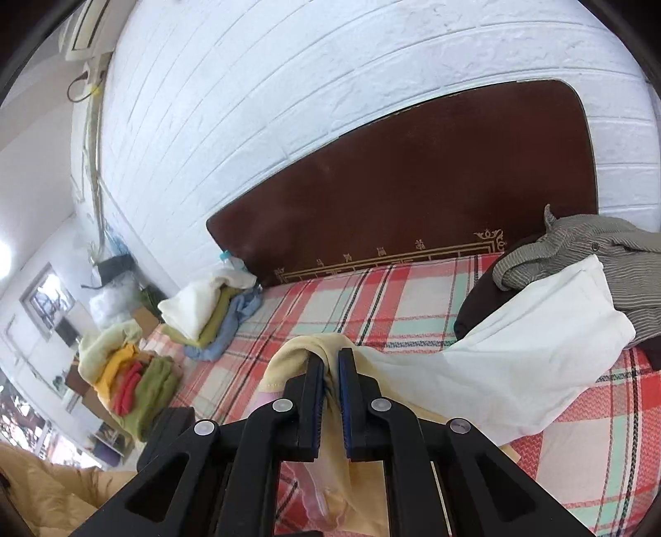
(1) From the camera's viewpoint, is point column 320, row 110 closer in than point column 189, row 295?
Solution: yes
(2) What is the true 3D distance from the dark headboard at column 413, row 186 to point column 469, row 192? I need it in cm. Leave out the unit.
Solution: 8.9
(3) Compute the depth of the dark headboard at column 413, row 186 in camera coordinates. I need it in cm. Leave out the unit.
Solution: 36.5
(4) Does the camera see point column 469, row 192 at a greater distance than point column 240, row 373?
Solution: no
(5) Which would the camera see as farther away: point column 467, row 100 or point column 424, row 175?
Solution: point column 424, row 175
